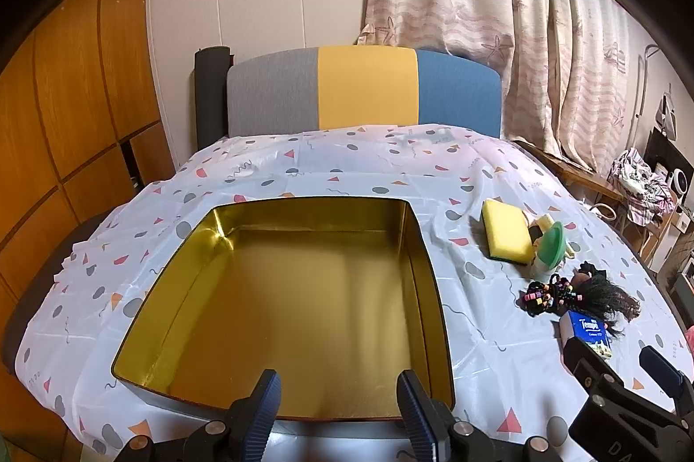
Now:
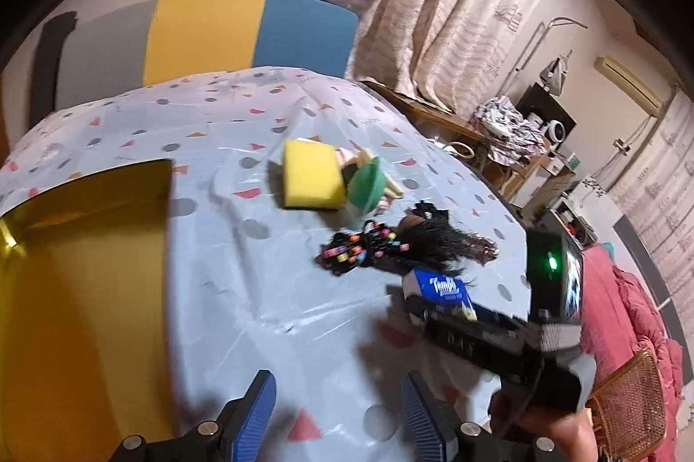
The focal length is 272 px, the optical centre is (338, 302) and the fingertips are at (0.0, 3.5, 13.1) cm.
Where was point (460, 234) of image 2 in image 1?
[616, 289]
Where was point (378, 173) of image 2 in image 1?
[561, 237]
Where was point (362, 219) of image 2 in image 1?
[547, 273]
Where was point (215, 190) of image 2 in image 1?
[436, 234]
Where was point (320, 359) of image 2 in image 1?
[526, 376]
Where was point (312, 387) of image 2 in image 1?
[519, 394]
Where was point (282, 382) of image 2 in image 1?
[501, 387]
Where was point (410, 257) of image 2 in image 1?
[582, 306]
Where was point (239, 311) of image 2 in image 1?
[472, 329]
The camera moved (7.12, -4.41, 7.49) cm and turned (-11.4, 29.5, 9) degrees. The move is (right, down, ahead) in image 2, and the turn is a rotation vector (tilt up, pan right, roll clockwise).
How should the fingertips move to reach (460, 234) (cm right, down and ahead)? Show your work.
In image 1: (616, 289)
Lens distortion: too large to triangulate
Depth by eye: about 28.5 cm
Right of the camera: about 14.2 cm
Down from the camera: about -8.0 cm
From the fingertips = (right, down, depth) - fingertips = (14.2, -8.0, 28.5) - (0.0, 3.5, 13.1) = (14.2, -11.5, 15.4) cm
Would closing now pinch that exact spot? no
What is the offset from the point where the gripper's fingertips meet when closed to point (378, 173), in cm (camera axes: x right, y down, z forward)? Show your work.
In image 1: (561, 237)
Lens distortion: too large to triangulate
Depth by eye: about 25.9 cm
Right of the camera: about 4.2 cm
Down from the camera: about -13.5 cm
From the fingertips = (right, down, depth) - fingertips = (4.2, -13.5, 25.9) - (0.0, 3.5, 13.1) = (4.2, -17.0, 12.8) cm
Would closing now pinch that exact spot? no
